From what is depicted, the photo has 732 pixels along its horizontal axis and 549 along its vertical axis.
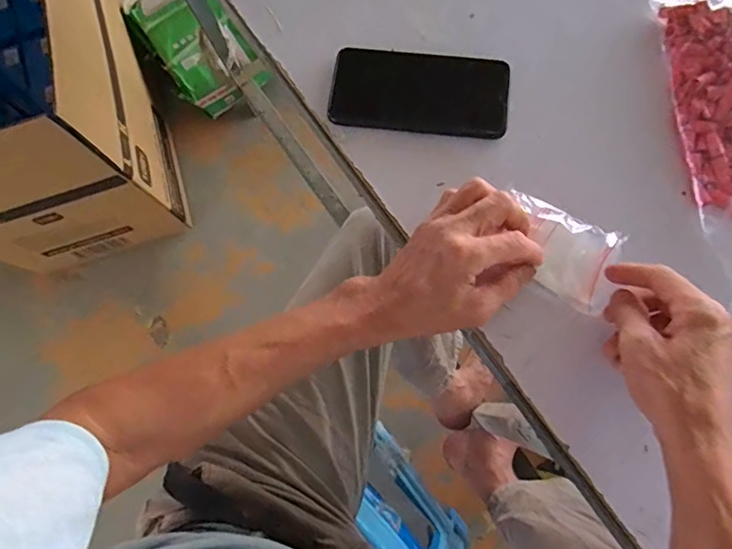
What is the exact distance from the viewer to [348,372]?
0.56 m

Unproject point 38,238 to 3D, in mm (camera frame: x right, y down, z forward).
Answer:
(-708, -77, 1149)

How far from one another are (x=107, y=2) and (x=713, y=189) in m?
1.33

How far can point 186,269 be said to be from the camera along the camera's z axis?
4.361ft

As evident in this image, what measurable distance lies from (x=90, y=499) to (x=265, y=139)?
3.753 ft

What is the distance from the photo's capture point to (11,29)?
117.0 centimetres

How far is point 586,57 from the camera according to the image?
469mm

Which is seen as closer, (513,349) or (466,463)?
(513,349)

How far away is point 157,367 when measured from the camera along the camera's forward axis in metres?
0.36

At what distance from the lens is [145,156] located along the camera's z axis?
110.9cm

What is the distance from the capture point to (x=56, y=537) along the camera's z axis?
11.07 inches

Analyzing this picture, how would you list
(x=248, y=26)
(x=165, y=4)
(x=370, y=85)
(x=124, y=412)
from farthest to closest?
(x=165, y=4)
(x=248, y=26)
(x=370, y=85)
(x=124, y=412)

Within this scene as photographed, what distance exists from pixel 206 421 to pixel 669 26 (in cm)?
52.3

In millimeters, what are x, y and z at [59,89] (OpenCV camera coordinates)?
(-469, -284, 813)

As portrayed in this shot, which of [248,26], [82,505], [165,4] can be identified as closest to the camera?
[82,505]

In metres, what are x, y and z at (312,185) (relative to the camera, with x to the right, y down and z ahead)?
(-0.118, -0.198, 1.147)

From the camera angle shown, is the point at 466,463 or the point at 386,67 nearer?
the point at 386,67

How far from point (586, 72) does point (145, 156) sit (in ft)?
3.06

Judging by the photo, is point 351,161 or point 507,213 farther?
point 351,161

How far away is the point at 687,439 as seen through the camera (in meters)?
0.29

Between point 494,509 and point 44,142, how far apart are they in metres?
0.94

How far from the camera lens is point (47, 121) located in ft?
2.73

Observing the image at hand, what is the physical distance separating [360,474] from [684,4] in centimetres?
56.1
